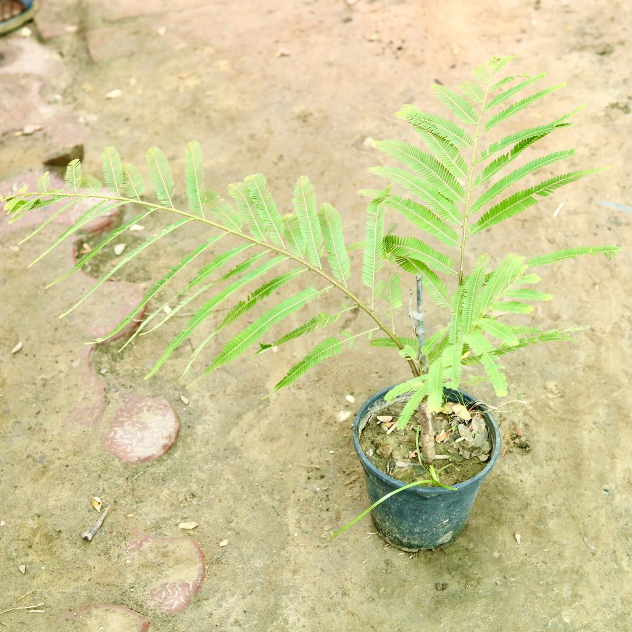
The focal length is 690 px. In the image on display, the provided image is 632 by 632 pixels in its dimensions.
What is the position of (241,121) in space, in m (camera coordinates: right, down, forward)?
(-0.52, -1.35, 4.79)

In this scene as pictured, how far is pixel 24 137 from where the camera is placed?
15.7ft

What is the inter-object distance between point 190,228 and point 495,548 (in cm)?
248

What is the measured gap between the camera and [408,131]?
15.0 feet

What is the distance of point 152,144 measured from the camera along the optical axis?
4672 millimetres

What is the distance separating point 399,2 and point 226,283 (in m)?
3.22

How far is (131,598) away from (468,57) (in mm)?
4261

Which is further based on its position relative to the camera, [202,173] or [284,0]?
[284,0]

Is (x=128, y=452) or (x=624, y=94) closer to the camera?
(x=128, y=452)

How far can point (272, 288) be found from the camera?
6.86 feet

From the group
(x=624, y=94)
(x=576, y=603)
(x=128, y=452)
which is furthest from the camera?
(x=624, y=94)

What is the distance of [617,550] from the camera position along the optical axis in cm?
268

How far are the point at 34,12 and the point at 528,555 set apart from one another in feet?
19.7

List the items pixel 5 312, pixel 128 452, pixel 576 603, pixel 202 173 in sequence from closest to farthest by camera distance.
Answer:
1. pixel 202 173
2. pixel 576 603
3. pixel 128 452
4. pixel 5 312

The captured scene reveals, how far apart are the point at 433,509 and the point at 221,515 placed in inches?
36.5

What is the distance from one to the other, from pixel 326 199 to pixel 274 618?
95.9 inches

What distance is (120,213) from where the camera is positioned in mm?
4148

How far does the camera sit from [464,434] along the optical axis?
8.43 feet

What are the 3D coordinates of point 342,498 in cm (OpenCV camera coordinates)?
(11, 77, 292)

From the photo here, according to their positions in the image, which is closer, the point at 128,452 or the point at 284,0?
the point at 128,452

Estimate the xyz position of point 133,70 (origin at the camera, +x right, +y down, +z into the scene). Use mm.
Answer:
(-1422, -1912, 5383)

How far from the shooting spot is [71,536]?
2793 millimetres

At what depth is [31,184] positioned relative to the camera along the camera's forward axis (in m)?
4.31
